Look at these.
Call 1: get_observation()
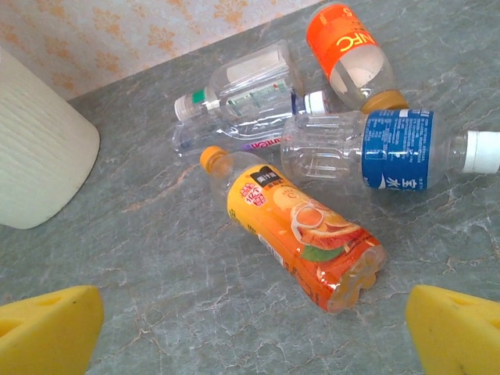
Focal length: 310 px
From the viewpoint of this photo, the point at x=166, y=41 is 0.55 m away.
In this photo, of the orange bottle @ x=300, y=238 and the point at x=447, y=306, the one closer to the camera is the point at x=447, y=306.
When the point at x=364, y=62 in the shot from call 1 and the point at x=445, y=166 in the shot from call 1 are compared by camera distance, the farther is the point at x=364, y=62 in the shot from call 1.
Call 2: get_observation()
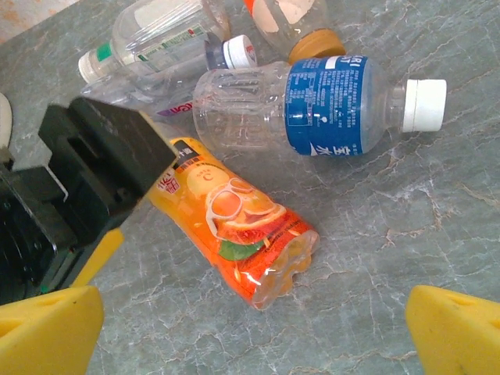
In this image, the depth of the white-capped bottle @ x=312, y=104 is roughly 0.18 m.
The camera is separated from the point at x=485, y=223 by 0.18 m.
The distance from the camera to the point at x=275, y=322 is 0.22 m.
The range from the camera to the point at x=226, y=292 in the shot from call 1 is 0.29 m.
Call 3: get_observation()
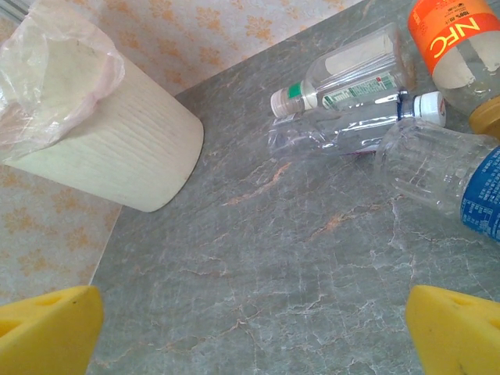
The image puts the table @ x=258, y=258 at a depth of 0.36 m.
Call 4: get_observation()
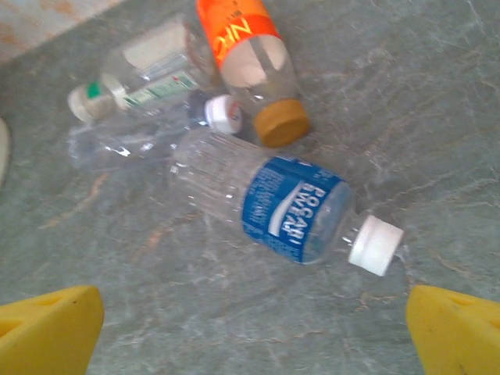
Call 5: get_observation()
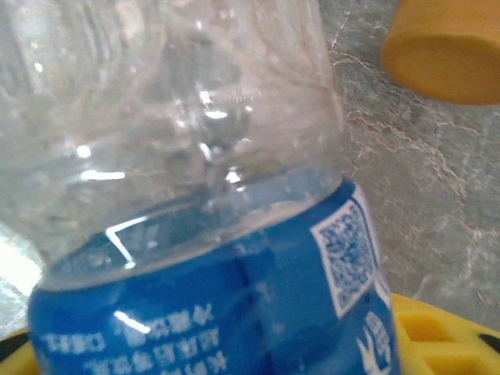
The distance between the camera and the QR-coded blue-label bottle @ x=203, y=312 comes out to 0.05 m.
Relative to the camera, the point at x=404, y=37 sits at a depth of 0.08 m.
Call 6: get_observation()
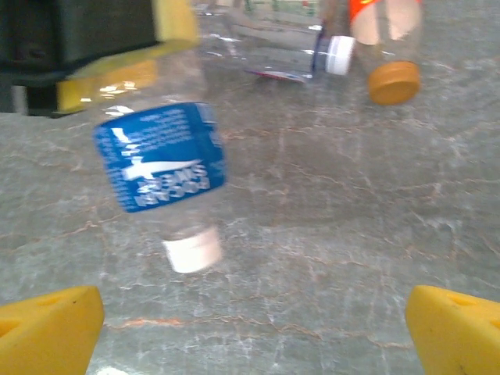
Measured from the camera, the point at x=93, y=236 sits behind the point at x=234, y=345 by 0.06 m.
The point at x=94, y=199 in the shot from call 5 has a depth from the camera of 0.10 m.
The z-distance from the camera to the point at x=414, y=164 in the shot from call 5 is 0.11 m.
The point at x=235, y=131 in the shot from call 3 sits 0.51 m from the camera.
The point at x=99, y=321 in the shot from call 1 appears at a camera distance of 0.09 m.
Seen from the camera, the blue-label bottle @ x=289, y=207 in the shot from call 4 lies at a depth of 0.17 m.
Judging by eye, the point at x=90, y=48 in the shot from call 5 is 0.10 m from the camera.
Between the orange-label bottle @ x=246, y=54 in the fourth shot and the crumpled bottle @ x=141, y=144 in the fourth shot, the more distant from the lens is the crumpled bottle.
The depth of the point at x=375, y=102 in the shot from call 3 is 0.29 m.
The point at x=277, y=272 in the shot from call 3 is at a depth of 0.33 m.
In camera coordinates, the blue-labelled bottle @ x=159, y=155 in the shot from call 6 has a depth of 0.15 m.
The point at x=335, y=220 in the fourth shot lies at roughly 0.17 m from the camera.
